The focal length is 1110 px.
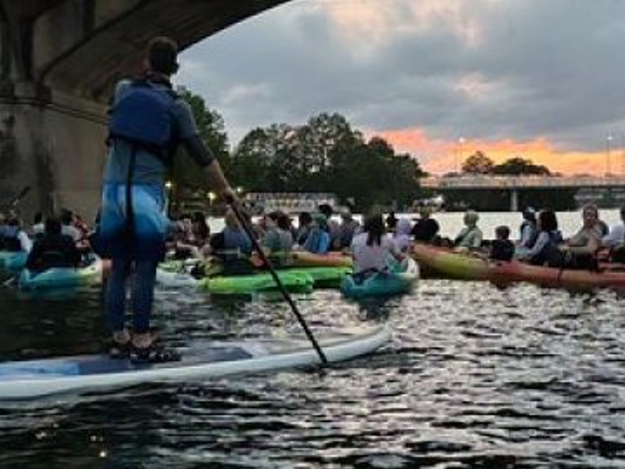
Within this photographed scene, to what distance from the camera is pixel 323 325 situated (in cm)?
1399

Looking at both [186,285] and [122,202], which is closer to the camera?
[122,202]

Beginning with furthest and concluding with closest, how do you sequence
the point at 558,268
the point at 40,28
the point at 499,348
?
the point at 40,28 > the point at 558,268 > the point at 499,348

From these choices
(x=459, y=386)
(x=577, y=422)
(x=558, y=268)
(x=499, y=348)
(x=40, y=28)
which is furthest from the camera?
(x=40, y=28)

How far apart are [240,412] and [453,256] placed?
15.3 meters

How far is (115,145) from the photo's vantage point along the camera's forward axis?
9.09 m

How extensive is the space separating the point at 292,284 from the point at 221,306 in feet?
6.61

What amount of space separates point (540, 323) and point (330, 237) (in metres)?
11.8

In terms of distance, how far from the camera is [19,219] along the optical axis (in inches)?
1283

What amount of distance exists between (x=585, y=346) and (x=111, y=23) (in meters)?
22.5

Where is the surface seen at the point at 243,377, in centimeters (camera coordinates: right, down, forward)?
(-60, 126, 995)

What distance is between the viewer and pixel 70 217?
30.4 m

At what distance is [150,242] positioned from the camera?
909cm

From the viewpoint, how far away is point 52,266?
811 inches

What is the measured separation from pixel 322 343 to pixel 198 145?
292 centimetres

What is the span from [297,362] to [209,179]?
2.27m

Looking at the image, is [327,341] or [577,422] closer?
[577,422]

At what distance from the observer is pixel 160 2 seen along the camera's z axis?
104 feet

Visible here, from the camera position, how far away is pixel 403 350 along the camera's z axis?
39.0 feet

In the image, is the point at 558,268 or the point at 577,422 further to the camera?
the point at 558,268

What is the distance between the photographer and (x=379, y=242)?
61.9 feet

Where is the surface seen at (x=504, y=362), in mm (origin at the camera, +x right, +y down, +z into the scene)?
(1908, 1263, 10990)

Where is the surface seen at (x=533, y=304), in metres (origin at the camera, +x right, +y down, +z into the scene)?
(3.41, 1.08, 16.98)
